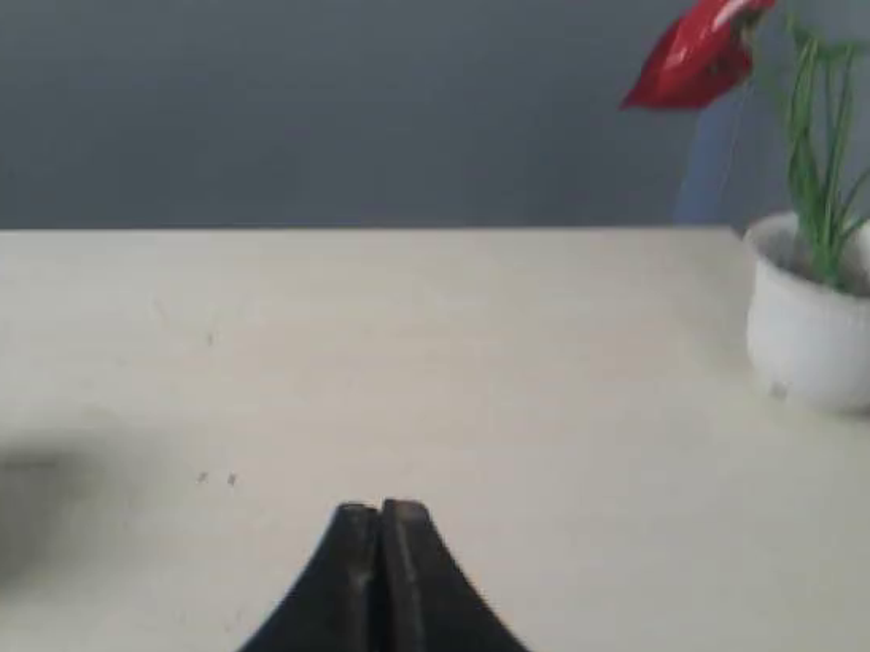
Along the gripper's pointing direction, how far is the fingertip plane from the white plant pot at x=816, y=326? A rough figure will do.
33 cm

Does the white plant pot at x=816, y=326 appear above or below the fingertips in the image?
above

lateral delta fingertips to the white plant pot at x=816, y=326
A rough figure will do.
25 cm to the right

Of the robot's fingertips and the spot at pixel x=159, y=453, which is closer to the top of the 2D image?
the spot at pixel x=159, y=453

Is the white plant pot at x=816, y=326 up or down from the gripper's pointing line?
down

